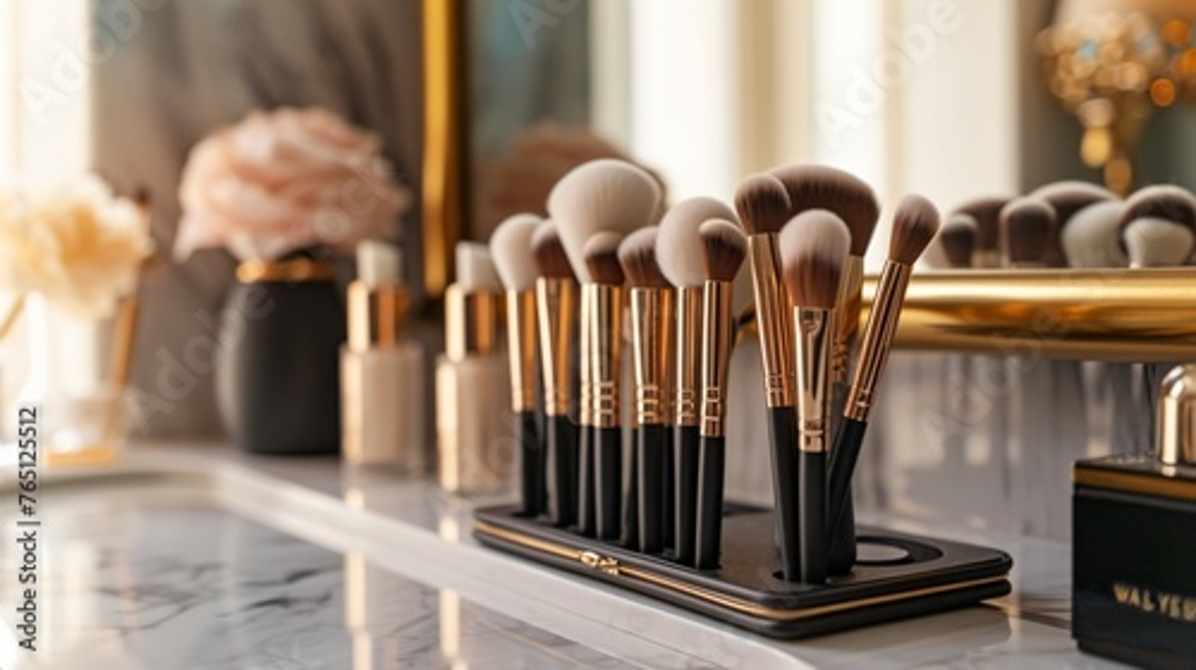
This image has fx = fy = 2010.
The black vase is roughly 81 mm across.
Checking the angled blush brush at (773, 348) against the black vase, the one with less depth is the angled blush brush.
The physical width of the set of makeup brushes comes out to 198 mm.
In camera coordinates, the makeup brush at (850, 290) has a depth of 818 mm.
